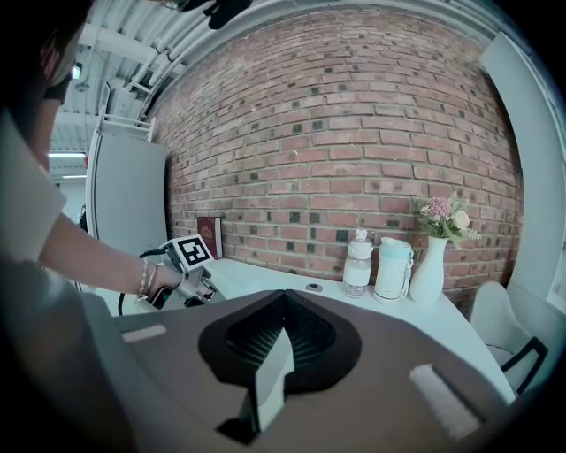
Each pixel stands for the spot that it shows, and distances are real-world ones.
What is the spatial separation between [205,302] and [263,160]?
51.8 cm

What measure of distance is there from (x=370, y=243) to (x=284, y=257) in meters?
0.33

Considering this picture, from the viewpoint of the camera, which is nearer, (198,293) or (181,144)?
(198,293)

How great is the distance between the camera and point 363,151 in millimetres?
378

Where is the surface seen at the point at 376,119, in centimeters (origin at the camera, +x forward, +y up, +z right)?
(33.6, 36.9, 31.9)

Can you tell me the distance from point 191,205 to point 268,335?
0.90 meters

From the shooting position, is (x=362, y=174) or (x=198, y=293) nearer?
(x=198, y=293)

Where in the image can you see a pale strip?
(269, 377)

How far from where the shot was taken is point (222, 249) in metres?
0.67

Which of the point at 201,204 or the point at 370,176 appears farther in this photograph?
the point at 201,204

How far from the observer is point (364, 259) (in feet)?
1.07

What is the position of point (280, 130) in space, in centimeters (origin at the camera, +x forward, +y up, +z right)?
(47.1, 37.9, -1.5)

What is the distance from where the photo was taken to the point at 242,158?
555mm

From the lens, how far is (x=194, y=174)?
70.0cm

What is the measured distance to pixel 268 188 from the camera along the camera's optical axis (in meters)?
0.53

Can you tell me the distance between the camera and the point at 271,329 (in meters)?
0.09

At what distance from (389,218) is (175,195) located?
4.095ft

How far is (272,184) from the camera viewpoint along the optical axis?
517mm
